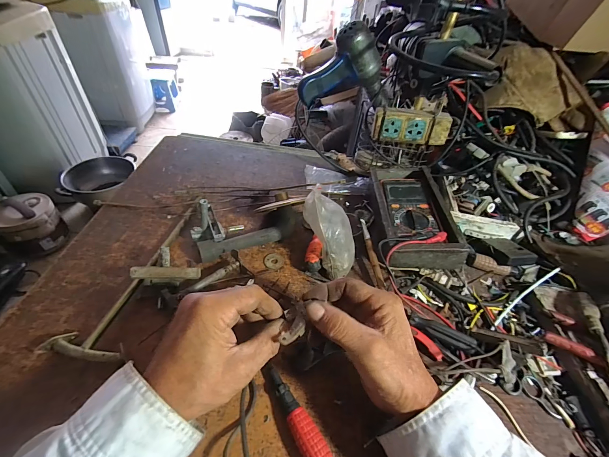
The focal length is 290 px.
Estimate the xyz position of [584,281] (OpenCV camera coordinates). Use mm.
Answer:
(402, 76, 423)

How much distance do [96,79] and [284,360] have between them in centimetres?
226.7

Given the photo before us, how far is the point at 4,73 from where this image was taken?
1149 mm

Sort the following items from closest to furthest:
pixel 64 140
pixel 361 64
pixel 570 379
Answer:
pixel 570 379, pixel 361 64, pixel 64 140

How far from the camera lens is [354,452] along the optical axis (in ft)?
0.915

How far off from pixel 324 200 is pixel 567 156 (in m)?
0.487

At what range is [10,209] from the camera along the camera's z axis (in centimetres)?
118.2

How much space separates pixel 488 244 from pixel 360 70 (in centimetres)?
36.0

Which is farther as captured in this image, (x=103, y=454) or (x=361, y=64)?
(x=361, y=64)

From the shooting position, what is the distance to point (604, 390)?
328 mm

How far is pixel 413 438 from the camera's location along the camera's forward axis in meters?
0.229

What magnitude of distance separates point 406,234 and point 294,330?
260 millimetres

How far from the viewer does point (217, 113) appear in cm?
269.1

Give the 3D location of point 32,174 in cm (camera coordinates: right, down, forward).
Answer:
(-122.3, -24.2, 132.7)

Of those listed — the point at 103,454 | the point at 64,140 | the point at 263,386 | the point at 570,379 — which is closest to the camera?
the point at 103,454

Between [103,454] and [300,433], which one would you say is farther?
[300,433]

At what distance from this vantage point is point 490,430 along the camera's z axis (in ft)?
0.743

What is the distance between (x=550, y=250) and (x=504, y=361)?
0.754ft

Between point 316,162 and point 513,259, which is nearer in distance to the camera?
point 513,259

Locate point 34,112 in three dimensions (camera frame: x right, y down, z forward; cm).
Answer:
(-116.5, -50.0, 127.3)

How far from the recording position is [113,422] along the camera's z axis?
0.198m

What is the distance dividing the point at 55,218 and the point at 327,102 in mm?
1650

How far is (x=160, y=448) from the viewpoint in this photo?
200 mm
